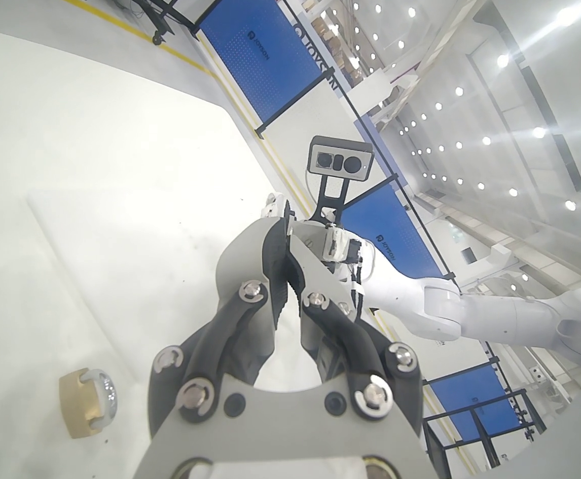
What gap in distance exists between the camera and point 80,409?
0.153 m

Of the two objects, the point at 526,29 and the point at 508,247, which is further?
the point at 508,247

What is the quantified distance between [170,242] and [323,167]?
21.9 cm

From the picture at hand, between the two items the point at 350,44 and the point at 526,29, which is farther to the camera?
the point at 350,44

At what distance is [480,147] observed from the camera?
5.296m

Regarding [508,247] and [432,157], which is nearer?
[508,247]

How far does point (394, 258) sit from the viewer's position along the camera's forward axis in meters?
3.162

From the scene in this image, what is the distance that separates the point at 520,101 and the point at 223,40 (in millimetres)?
4829

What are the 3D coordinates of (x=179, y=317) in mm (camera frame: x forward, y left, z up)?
(282, 130, -91)

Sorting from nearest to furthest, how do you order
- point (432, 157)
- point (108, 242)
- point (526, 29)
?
point (108, 242), point (526, 29), point (432, 157)

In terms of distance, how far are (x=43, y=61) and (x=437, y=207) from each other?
7.675 metres

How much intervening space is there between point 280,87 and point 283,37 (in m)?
0.554

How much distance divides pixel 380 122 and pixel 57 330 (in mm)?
7773

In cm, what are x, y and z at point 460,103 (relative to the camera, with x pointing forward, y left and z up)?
(503.4, -370.8, 298.3)

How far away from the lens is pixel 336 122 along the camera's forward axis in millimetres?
2853

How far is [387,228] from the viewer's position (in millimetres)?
3086

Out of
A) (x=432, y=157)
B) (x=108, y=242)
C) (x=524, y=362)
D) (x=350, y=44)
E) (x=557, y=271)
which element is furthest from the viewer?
(x=432, y=157)

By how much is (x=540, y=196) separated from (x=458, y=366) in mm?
3922

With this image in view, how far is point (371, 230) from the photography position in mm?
3149

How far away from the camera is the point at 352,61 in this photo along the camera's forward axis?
5830 millimetres

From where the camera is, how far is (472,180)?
616.0 centimetres

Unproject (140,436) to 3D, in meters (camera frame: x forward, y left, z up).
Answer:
(0.197, 0.129, -0.169)

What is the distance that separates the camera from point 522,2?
2.556 meters
